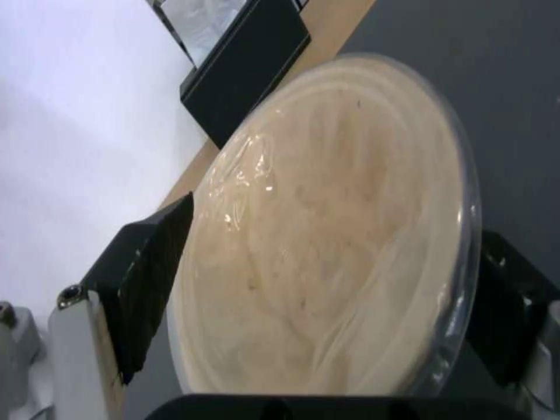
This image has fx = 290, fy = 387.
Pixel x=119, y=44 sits 50.0cm from the camera.
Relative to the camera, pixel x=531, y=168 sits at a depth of 13.6cm.
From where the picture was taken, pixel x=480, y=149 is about 15.8cm away.
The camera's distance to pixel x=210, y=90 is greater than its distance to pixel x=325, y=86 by 24.5cm.
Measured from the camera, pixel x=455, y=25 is 22.2cm away.
